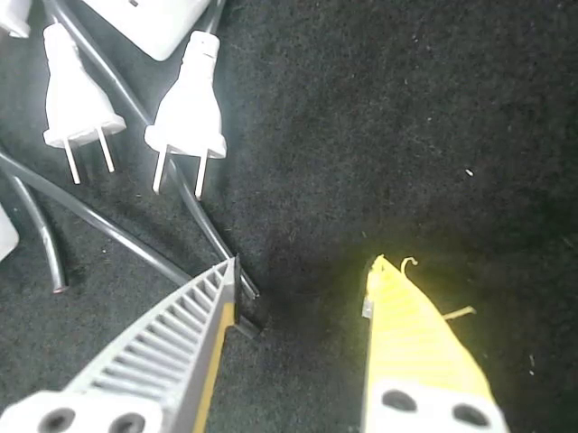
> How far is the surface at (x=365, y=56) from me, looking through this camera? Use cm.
12.8 cm
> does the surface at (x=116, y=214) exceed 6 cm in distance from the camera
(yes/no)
yes
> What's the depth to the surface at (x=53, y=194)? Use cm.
14.1 cm
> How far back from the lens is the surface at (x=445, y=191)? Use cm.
12.2 cm
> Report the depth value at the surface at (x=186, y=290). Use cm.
10.6 cm
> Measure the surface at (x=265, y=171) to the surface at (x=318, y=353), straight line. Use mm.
60 mm
